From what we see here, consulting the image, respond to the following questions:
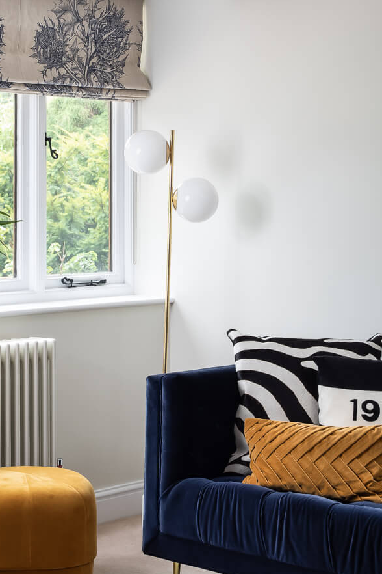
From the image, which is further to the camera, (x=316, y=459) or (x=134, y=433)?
(x=134, y=433)

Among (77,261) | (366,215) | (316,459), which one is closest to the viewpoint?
(316,459)

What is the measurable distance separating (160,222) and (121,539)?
1466 mm

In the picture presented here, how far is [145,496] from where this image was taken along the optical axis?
141 inches

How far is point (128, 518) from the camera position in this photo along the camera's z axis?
476 centimetres

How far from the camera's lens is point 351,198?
4166mm

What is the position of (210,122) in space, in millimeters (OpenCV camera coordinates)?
(84, -723, 4643)

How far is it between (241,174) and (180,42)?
0.71m

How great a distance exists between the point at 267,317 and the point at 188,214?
0.59m

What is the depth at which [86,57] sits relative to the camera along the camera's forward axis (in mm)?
4679

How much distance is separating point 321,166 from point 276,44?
0.56 meters

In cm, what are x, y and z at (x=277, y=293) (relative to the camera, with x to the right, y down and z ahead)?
(36, 3, 443)

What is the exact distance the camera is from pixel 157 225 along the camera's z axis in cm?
493

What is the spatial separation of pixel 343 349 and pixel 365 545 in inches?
35.7

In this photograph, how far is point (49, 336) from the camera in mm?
4485

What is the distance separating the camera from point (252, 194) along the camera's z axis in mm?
4491

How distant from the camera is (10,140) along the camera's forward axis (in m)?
4.57

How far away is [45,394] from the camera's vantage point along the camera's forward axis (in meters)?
4.30

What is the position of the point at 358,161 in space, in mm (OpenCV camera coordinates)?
(656, -488, 4137)

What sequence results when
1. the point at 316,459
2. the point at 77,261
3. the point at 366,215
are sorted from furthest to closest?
the point at 77,261 > the point at 366,215 > the point at 316,459

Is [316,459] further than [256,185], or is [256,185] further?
[256,185]

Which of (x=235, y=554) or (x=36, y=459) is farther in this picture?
(x=36, y=459)

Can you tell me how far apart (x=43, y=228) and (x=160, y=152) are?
724 mm
